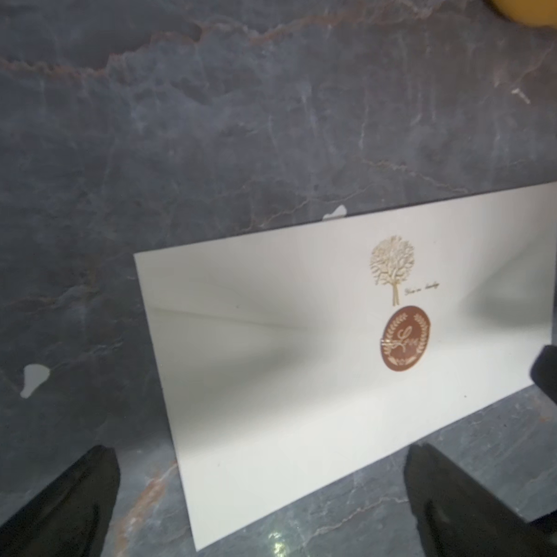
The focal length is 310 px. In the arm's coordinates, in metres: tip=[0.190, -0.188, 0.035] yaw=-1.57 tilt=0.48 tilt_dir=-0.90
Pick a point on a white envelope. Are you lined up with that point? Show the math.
White envelope: at (289, 403)
Going straight down, the gripper lands at: (231, 405)
Gap right in the picture ≈ 0.025 m
Gap up in the picture ≈ -0.005 m
Picture right, in the arm's axes = (cos(yaw), sin(yaw)) = (cos(-1.57), sin(-1.57)) = (0.001, -1.000)
Picture up, in the arm's axes = (-sin(yaw), cos(yaw)) = (1.000, 0.001)
Move = gap right × picture right + gap up × picture up = 0.025 × (0.001, -1.000) + (-0.005) × (1.000, 0.001) = (-0.005, -0.025) m
Goal = tip + move = (0.190, -0.188) + (-0.005, -0.025) = (0.185, -0.213) m
Distance to move = √((-0.005)² + (-0.025)²) = 0.025 m
Lined up (within 0.02 m)? 0.025 ≥ 0.02, so no
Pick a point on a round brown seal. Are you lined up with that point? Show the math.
Round brown seal: at (407, 333)
Going straight down, the gripper lands at: (231, 405)
Gap right in the picture ≈ 0.087 m
Gap up in the picture ≈ 0.016 m
Picture right, in the arm's axes = (cos(yaw), sin(yaw)) = (cos(-1.57), sin(-1.57)) = (0.001, -1.000)
Picture up, in the arm's axes = (-sin(yaw), cos(yaw)) = (1.000, 0.001)
Move = gap right × picture right + gap up × picture up = 0.087 × (0.001, -1.000) + 0.016 × (1.000, 0.001) = (0.016, -0.087) m
Goal = tip + move = (0.190, -0.188) + (0.016, -0.087) = (0.206, -0.275) m
Distance to move = √(0.016² + (-0.087)²) = 0.088 m
Lined up (within 0.02 m)? 0.088 ≥ 0.02, so no
